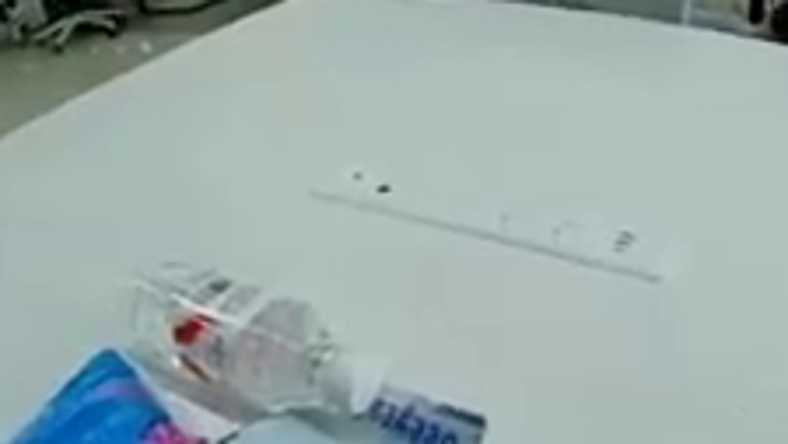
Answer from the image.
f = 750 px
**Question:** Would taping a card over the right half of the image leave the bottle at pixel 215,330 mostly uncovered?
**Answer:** yes

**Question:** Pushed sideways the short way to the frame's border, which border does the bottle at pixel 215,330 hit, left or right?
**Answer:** left

